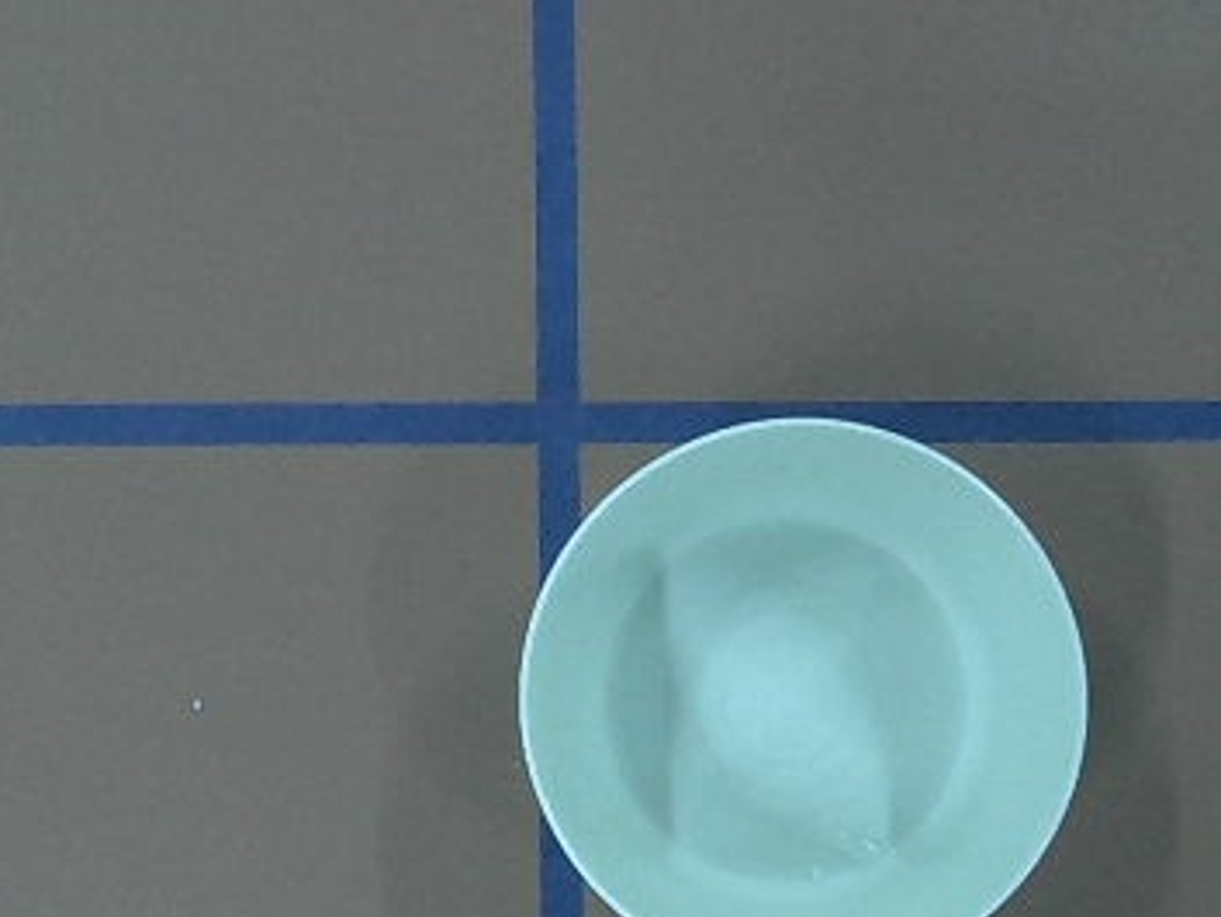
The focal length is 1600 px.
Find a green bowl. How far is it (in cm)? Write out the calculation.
Location: (807, 690)
Edge pixels: (520, 700), (1084, 700)
Apparent size = 1084 - 520 = 564 px
Real size ≈ 12.2 cm
Distance = focal length · real size / apparent size = 1600 · 12.2 / 564 = 34.6 cm
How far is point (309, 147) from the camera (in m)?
0.387
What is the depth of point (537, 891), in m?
0.387
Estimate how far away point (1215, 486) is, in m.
0.390
